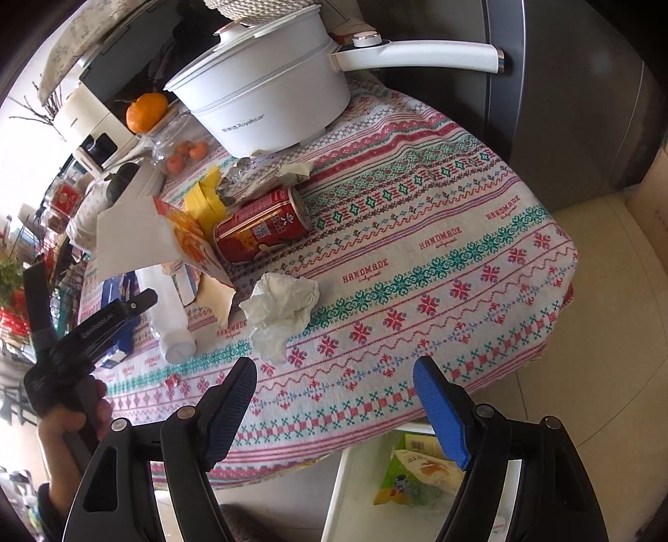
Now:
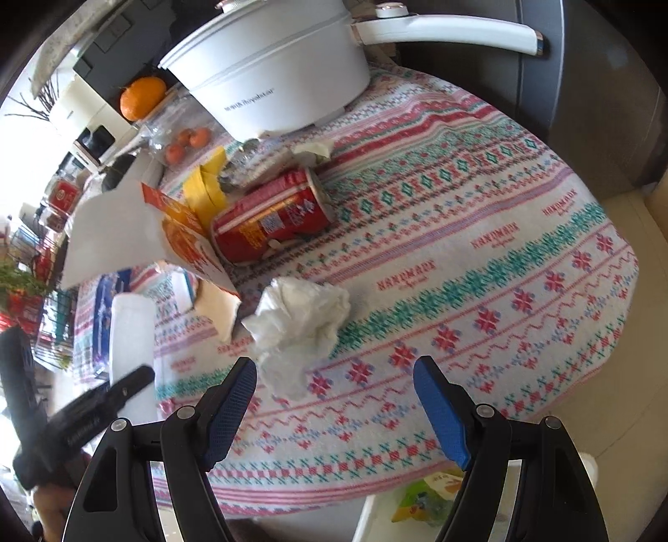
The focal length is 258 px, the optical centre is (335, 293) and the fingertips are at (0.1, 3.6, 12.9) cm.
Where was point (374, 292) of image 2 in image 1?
[339, 284]
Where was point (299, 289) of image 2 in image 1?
[282, 281]
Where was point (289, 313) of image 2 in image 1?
[273, 298]
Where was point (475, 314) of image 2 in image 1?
[419, 300]
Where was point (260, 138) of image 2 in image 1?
[252, 155]
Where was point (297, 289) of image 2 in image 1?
[279, 281]
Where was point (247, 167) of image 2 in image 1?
[241, 181]
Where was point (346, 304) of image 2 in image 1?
[316, 292]
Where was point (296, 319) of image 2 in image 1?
[278, 303]
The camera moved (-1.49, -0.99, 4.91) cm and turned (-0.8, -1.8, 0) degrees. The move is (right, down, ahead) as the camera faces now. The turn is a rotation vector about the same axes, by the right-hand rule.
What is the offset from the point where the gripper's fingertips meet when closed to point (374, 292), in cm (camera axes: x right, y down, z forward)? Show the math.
In image 1: (339, 284)
Lens distortion: small
With the camera's turn undone = (339, 284) rotated by (0.8, 1.8, 0) degrees = (347, 280)
Disparity in x = 347 − 374 = -27 px
Pixels from centre = 347 − 335 = 12 px
Depth = (focal length × move right − pixels from centre × move ahead) ÷ disparity = (258 × (-1.49) − 12 × 4.91) ÷ (-27) = (-384.42 − 58.92) ÷ (-27) = -443.34 ÷ (-27) = 16.4 cm
Right of the camera = (x − centre x) × depth ÷ focal length = (374 − 335) × 16.4 ÷ 258 = 2.5 cm
Down from the camera = (y − centre y) × depth ÷ focal length = (292 − 293) × 16.4 ÷ 258 = -0.1 cm
Offset = (right, down, depth) − fingertips = (2.5, -0.1, 16.4) − (0.1, 3.6, 12.9) = (2.4, -3.7, 3.5) cm
Is that point where the fingertips would close? no
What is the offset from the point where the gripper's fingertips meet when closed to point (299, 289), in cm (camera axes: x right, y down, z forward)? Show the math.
In image 1: (282, 281)
Lens distortion: small
With the camera's turn undone = (282, 281) rotated by (0.8, 1.8, 0) degrees = (290, 277)
Disparity in y = 277 − 289 = -12 px
Pixels from centre = 277 − 293 = -16 px
Depth = (focal length × move down − pixels from centre × move ahead) ÷ disparity = (258 × (-0.99) − (-16) × 4.91) ÷ (-12) = (-255.42 − (-78.56)) ÷ (-12) = -176.86 ÷ (-12) = 14.7 cm
Right of the camera = (x − centre x) × depth ÷ focal length = (299 − 335) × 14.7 ÷ 258 = -2.1 cm
Down from the camera = (y − centre y) × depth ÷ focal length = (289 − 293) × 14.7 ÷ 258 = -0.2 cm
Offset = (right, down, depth) − fingertips = (-2.1, -0.2, 14.7) − (0.1, 3.6, 12.9) = (-2.2, -3.8, 1.8) cm
Is that point where the fingertips would close? no
